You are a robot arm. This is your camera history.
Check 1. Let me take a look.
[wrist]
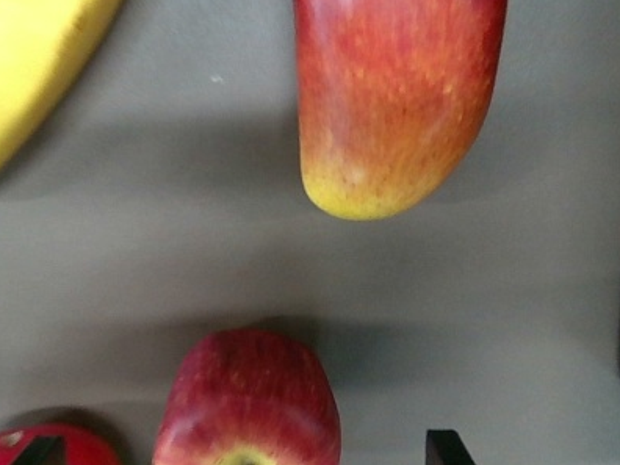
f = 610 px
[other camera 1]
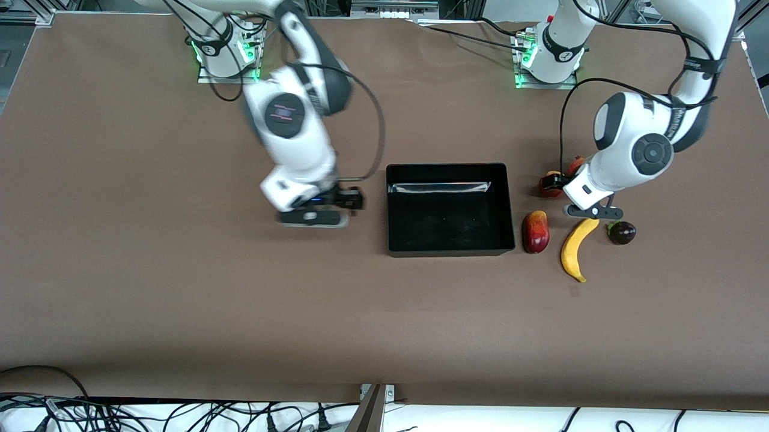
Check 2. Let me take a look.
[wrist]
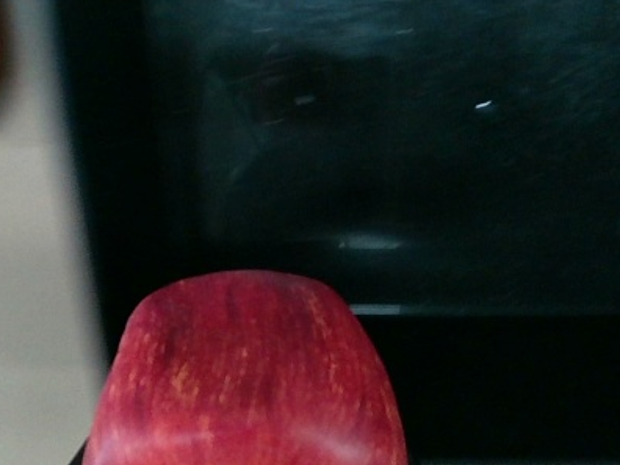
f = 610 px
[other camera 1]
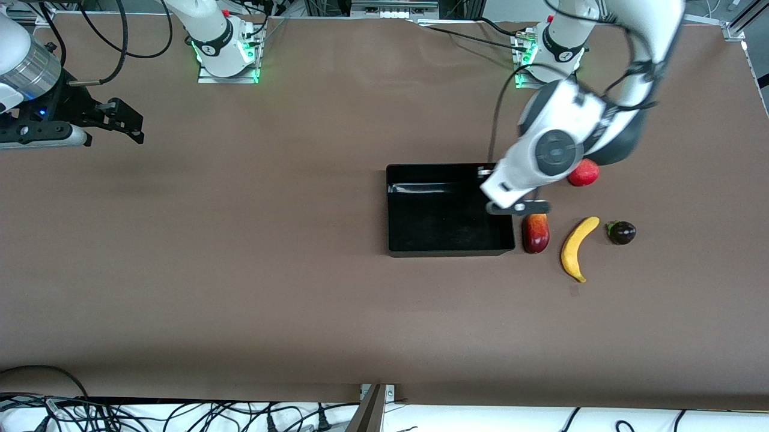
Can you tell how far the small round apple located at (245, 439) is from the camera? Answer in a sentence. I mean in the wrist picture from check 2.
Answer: It's roughly 104 mm from the lens.
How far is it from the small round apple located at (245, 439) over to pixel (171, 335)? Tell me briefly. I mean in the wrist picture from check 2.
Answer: Straight line: 28 mm.
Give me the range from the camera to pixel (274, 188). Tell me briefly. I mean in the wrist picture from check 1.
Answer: 230 mm, roughly.
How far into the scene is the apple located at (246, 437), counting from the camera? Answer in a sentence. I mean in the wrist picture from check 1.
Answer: I'd say 199 mm.
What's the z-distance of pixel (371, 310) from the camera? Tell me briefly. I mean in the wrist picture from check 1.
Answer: 249 mm or so.
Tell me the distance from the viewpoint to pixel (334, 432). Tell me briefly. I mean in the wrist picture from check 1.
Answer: Maybe 213 mm.
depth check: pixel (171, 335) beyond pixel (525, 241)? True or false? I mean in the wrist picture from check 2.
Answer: False.
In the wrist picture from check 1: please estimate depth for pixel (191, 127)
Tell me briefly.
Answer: Roughly 220 mm from the viewpoint.
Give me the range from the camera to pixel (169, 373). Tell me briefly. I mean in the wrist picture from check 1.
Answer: Depth: 255 mm.
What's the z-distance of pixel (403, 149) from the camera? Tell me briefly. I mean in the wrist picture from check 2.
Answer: Depth: 286 mm.
